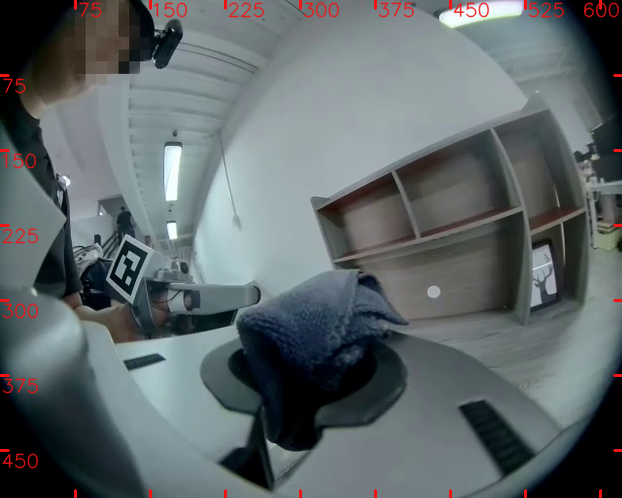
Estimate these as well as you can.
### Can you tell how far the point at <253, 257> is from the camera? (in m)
1.306

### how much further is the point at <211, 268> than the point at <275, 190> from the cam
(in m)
1.678

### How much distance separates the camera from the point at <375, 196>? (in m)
0.533

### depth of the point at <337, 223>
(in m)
0.662

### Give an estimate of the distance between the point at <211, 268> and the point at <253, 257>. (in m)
1.969

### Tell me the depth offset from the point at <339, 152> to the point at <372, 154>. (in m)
-0.089

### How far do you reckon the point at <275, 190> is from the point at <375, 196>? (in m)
0.654

